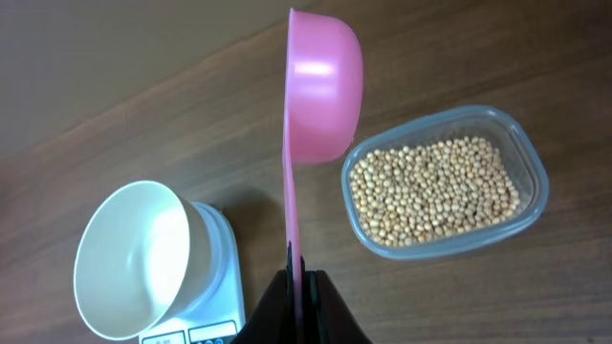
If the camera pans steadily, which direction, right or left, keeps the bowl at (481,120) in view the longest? right
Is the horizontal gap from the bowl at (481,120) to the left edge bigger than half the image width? yes
